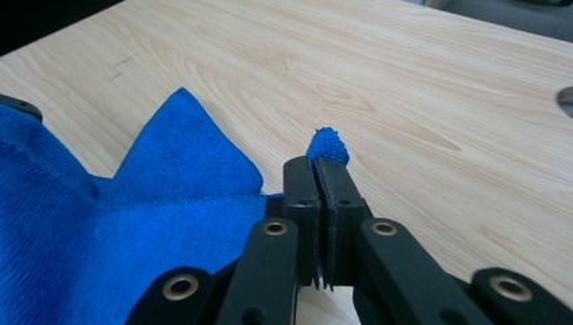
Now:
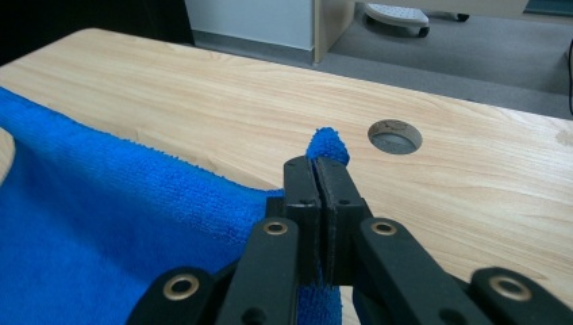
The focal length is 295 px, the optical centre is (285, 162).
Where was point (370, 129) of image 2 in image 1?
[559, 93]
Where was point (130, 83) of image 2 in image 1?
[272, 13]
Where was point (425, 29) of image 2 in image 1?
out of view
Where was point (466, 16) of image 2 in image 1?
out of view
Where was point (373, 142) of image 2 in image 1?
[563, 109]
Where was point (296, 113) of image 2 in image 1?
[461, 64]
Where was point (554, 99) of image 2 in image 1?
out of view
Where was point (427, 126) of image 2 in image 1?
out of view
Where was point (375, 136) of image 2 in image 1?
[564, 102]
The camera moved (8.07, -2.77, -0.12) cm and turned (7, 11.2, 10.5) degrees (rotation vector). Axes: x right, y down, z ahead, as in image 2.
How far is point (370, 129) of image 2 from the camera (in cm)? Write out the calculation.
Same point in image 1: (559, 93)
Lens distortion: small
With the camera's turn undone = (559, 93) rotated by (-7, -11.2, -10.5) degrees = (451, 101)
Disparity in x = 451 - 370 = 81 px
Pixels from centre = 451 - 285 = 166 px
Depth = (focal length * move right - pixels from centre * move ahead) / disparity = (295 * 8.07 - 166 * (-0.12)) / 81 = (2380.65 - (-19.92)) / 81 = 2400.57 / 81 = 29.6 cm
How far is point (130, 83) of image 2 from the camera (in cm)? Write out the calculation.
Same point in image 1: (272, 13)
Lens distortion: small
With the camera's turn undone = (272, 13) rotated by (-7, -11.2, -10.5) degrees = (192, 61)
Disparity in x = 192 - 130 = 62 px
Pixels from centre = 192 - 285 = -93 px
Depth = (focal length * move right - pixels from centre * move ahead) / disparity = (295 * 8.07 - (-93) * (-0.12)) / 62 = (2380.65 - 11.16) / 62 = 2369.49 / 62 = 38.2 cm
